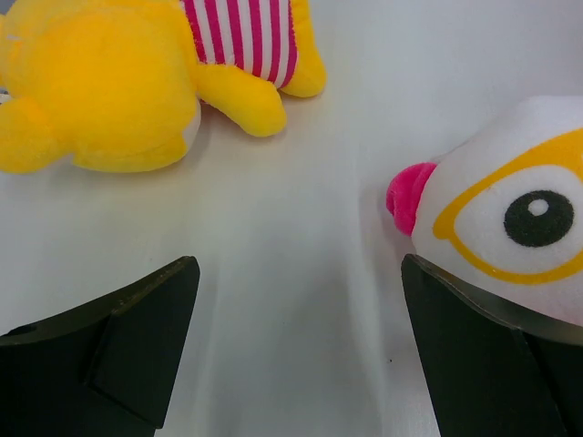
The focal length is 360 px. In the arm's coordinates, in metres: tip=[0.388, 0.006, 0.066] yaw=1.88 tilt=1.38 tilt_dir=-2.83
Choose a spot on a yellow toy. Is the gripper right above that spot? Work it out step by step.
Yellow toy: at (84, 63)
Going straight down, the gripper lands at: (300, 298)
Gap right in the picture ≈ -0.099 m
Gap up in the picture ≈ 0.086 m
Picture right, in the arm's axes = (cos(yaw), sin(yaw)) = (cos(1.88), sin(1.88)) = (-0.304, 0.953)
Picture up, in the arm's axes = (-sin(yaw), cos(yaw)) = (-0.953, -0.304)
Move = gap right × picture right + gap up × picture up = -0.099 × (-0.304, 0.953) + 0.086 × (-0.953, -0.304) = (-0.052, -0.120) m
Goal = tip + move = (0.388, 0.006) + (-0.052, -0.120) = (0.336, -0.114) m
Distance to move = √((-0.052)² + (-0.120)²) = 0.131 m
Lined up (within 0.02 m)? 0.131 ≥ 0.02, so no
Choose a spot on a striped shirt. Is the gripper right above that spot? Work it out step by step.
Striped shirt: at (246, 34)
Going straight down, the gripper lands at: (300, 298)
Gap right in the picture ≈ -0.030 m
Gap up in the picture ≈ 0.130 m
Picture right, in the arm's axes = (cos(yaw), sin(yaw)) = (cos(1.88), sin(1.88)) = (-0.304, 0.953)
Picture up, in the arm's axes = (-sin(yaw), cos(yaw)) = (-0.953, -0.304)
Move = gap right × picture right + gap up × picture up = -0.030 × (-0.304, 0.953) + 0.130 × (-0.953, -0.304) = (-0.115, -0.068) m
Goal = tip + move = (0.388, 0.006) + (-0.115, -0.068) = (0.273, -0.062) m
Distance to move = √((-0.115)² + (-0.068)²) = 0.134 m
Lined up (within 0.02 m)? 0.134 ≥ 0.02, so no
